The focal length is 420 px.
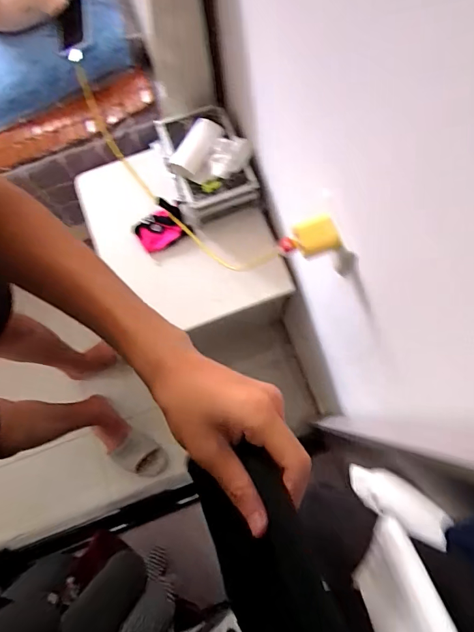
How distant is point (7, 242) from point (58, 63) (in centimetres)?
75.2

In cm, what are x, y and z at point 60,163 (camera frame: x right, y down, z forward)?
(-40.5, -35.2, 96.3)

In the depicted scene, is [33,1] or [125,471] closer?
[33,1]

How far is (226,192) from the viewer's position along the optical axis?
0.825 metres

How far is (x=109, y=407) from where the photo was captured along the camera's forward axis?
1.200m

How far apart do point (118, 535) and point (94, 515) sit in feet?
0.258

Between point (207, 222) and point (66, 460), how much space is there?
790mm

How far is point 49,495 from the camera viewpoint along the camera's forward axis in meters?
1.146

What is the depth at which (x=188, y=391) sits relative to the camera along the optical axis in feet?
0.998

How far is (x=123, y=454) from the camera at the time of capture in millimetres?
1238

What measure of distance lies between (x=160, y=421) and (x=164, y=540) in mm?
319

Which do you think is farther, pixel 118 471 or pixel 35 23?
pixel 118 471

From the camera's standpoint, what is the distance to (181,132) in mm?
853

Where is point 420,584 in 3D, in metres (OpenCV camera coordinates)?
(0.111, 0.161, 0.260)

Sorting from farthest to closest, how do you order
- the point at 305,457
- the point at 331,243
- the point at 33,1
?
the point at 33,1 → the point at 331,243 → the point at 305,457

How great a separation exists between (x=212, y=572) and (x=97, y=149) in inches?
42.07

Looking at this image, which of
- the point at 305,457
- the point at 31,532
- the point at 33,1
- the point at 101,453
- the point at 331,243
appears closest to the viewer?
the point at 305,457

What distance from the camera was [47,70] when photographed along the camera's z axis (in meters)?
0.899

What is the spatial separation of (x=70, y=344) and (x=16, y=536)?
484 mm

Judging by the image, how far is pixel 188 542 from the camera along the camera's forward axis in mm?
1113

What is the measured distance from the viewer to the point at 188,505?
114.5 cm

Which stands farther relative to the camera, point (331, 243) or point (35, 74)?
point (35, 74)

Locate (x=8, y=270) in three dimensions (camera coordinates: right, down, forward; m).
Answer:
(-0.198, -0.040, 0.371)
